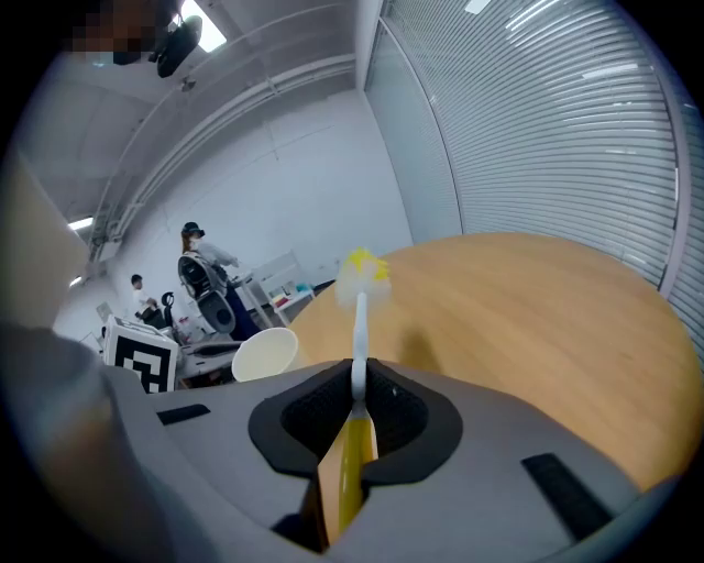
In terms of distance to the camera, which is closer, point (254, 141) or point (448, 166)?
point (448, 166)

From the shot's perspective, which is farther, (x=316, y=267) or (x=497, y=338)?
(x=316, y=267)

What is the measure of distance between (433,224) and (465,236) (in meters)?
0.843

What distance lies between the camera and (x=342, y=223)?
2193mm

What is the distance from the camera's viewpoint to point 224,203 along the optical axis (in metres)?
1.947

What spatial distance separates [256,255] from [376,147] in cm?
225.2

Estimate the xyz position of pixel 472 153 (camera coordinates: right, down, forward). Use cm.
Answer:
(58.4, -65.2, 63.6)

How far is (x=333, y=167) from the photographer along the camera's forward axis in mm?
1896

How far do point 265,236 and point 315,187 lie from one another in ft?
3.275

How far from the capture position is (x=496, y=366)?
0.177 m

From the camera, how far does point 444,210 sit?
3.686 feet

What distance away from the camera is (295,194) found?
79.05 inches

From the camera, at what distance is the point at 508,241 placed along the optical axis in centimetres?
47.0

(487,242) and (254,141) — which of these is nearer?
(487,242)

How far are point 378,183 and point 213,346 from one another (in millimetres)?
2265

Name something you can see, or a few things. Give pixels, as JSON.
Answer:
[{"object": "brush", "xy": [360, 289]}]

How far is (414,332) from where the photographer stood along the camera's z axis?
0.295 metres

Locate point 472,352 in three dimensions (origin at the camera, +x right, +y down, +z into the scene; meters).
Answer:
(0.173, 0.112, 0.214)
